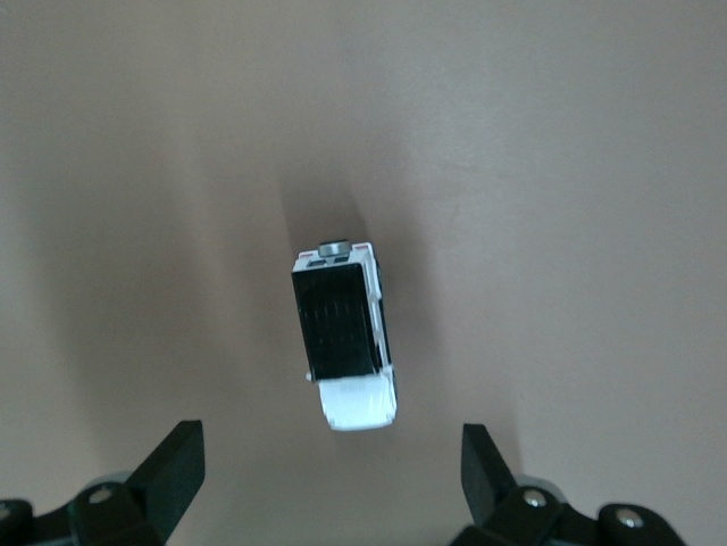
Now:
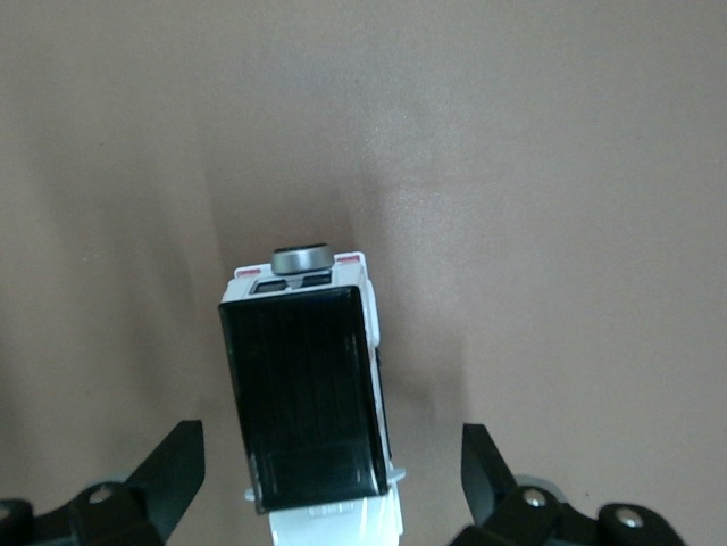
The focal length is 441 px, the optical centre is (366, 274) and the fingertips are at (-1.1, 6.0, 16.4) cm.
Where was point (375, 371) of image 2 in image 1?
[377, 311]
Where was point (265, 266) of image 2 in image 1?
[315, 252]
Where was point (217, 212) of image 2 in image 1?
[288, 217]
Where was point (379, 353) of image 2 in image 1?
[383, 302]
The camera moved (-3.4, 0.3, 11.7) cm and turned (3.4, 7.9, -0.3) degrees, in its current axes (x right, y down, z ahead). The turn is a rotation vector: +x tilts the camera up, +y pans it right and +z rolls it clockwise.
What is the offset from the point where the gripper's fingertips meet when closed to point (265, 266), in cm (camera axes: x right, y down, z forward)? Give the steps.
Same point in image 1: (315, 252)
Lens distortion: small, but the point shifts too little to triangulate reliably
Depth: about 16.9 cm
Right of the camera = (x - centre x) * depth / focal length = (265 - 366) * 16.9 / 441 = -3.9 cm
Down from the camera = (y - centre y) * depth / focal length = (266 - 274) * 16.9 / 441 = -0.3 cm
From the fingertips = (right, down, depth) - fingertips = (-3.9, -0.3, 16.9) - (-1.1, 6.0, 16.4) = (-2.8, -6.3, 0.5) cm
Would the fingertips close on that exact spot? no
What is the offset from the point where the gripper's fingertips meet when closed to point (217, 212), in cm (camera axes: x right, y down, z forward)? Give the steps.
Same point in image 1: (288, 217)
Lens distortion: small
Without the rotation = (288, 217) rotated by (-3.4, -7.9, 0.3) degrees = (224, 241)
Shift in y = 241 - 212 = 29 px
Pixels from centre = 241 - 274 = -33 px
Depth = (focal length * move down - pixels from centre * move ahead) / shift = (441 * 0.3 - (-33) * 11.7) / 29 = (132.3 - (-386.1)) / 29 = 518.4 / 29 = 17.9 cm
Right of the camera = (x - centre x) * depth / focal length = (217 - 366) * 17.9 / 441 = -6.0 cm
Down from the camera = (y - centre y) * depth / focal length = (212 - 274) * 17.9 / 441 = -2.5 cm
From the fingertips = (right, down, depth) - fingertips = (-6.0, -2.5, 17.9) - (-1.1, 6.0, 16.4) = (-4.9, -8.5, 1.5) cm
Would the fingertips close on that exact spot? no
